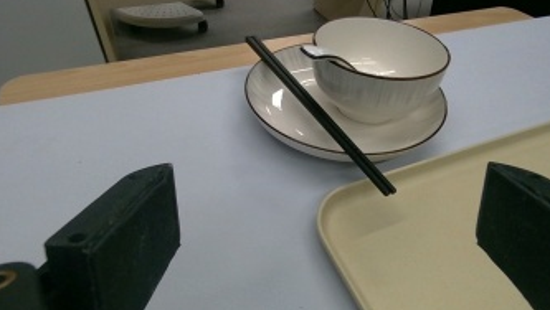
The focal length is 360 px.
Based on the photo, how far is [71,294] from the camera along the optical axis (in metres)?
0.06

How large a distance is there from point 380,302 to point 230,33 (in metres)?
1.69

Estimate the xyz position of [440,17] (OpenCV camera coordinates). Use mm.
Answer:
(274, -229, 581)

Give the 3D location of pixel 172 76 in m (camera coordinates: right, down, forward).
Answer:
(-0.118, -0.091, 0.421)

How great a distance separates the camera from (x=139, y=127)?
0.32 metres

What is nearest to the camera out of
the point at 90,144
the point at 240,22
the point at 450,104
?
the point at 90,144

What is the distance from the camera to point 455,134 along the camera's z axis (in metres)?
0.32

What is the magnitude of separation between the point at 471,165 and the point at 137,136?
28.3cm

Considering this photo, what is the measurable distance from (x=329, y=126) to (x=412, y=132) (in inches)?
3.51

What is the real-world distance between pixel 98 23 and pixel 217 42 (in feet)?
1.84

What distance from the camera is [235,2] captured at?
6.638 feet

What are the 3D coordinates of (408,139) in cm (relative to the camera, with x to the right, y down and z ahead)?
(11.4, -1.3, 29.9)

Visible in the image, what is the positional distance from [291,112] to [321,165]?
6.6 cm

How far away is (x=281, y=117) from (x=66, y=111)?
0.20m

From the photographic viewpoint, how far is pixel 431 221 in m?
0.25

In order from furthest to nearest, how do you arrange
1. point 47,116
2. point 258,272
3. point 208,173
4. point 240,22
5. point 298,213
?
point 240,22
point 47,116
point 208,173
point 298,213
point 258,272

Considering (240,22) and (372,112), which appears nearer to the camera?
(372,112)

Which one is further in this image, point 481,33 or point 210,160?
point 481,33

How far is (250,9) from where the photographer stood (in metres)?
1.97

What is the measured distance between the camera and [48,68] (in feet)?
4.00

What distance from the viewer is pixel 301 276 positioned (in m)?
0.22

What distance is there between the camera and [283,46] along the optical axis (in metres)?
0.49

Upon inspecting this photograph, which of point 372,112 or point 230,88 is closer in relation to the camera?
point 372,112
